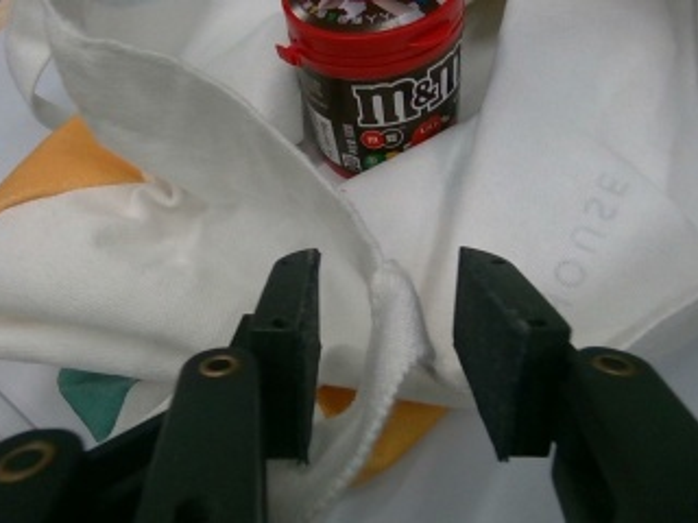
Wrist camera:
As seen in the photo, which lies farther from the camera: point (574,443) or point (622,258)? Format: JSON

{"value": "point (622,258)"}

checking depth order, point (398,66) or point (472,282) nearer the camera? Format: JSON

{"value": "point (472,282)"}

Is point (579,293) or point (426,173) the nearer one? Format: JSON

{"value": "point (579,293)"}

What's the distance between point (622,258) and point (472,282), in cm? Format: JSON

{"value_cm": 7.5}

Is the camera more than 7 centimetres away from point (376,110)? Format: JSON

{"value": true}

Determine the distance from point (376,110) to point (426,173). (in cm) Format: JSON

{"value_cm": 2.9}

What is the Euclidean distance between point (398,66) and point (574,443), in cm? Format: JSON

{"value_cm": 12.8}

